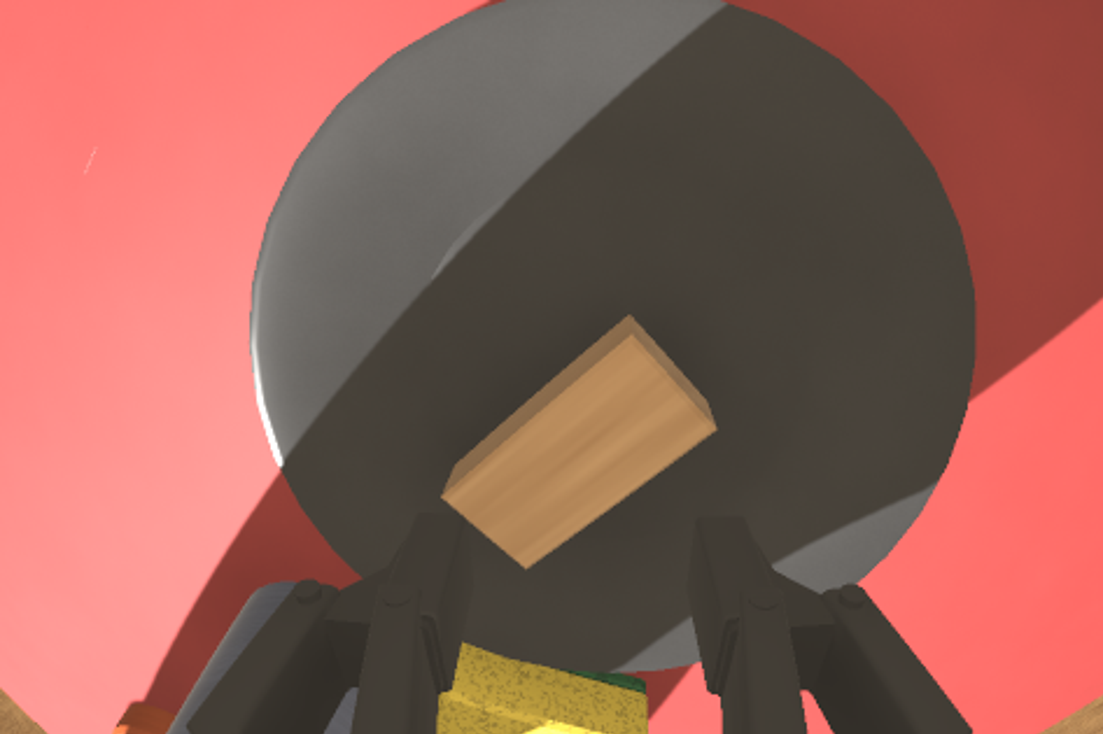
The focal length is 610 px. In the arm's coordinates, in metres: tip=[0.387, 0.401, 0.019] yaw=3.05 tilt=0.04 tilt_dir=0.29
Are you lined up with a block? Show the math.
Block: pixel (579, 446)
Where the gripper would land: (586, 465)
Offset right in the image ≈ -0.002 m
Offset up in the image ≈ 0.006 m
Image right, in the arm's axes = (cos(yaw), sin(yaw)) = (cos(3.05), sin(3.05)) = (-0.996, 0.091)
Image up, in the arm's axes = (-sin(yaw), cos(yaw)) = (-0.091, -0.996)
Move = offset right · image right + offset up · image up = -0.002 · (-0.996, 0.091) + 0.006 · (-0.091, -0.996) = (0.001, -0.006) m
New position = tip + move = (0.387, 0.401) + (0.001, -0.006) = (0.388, 0.395) m
Distance to move = √(0.001² + (-0.006)²) = 0.006 m
Lined up (within 0.02 m)? 0.006 < 0.02, so yes
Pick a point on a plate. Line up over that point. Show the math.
Plate: pixel (577, 229)
Where the gripper would land: (586, 465)
Offset right in the image ≈ -0.004 m
Offset up in the image ≈ 0.053 m
Image right, in the arm's axes = (cos(yaw), sin(yaw)) = (cos(3.05), sin(3.05)) = (-0.996, 0.091)
Image up, in the arm's axes = (-sin(yaw), cos(yaw)) = (-0.091, -0.996)
Move = offset right · image right + offset up · image up = -0.004 · (-0.996, 0.091) + 0.053 · (-0.091, -0.996) = (-0.001, -0.053) m
New position = tip + move = (0.387, 0.401) + (-0.001, -0.053) = (0.386, 0.348) m
Distance to move = √((-0.001)² + (-0.053)²) = 0.053 m
Lined up to begin with (within 0.02 m)? 0.053 ≥ 0.02, so no
